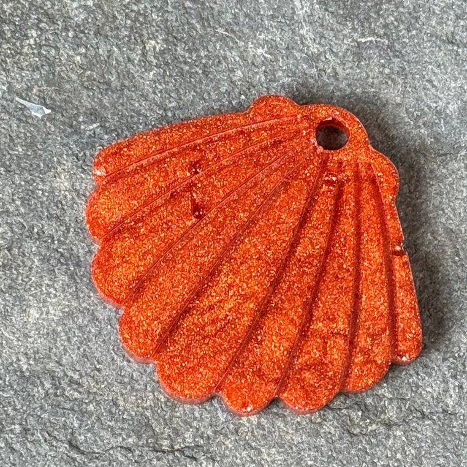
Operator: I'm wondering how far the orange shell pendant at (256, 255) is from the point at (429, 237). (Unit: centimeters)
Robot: 1.8 cm
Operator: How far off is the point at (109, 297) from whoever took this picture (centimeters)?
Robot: 13.0 cm
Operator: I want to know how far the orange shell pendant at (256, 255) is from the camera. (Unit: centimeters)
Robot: 13.1 cm
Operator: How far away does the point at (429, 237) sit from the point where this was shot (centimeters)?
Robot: 13.7 cm
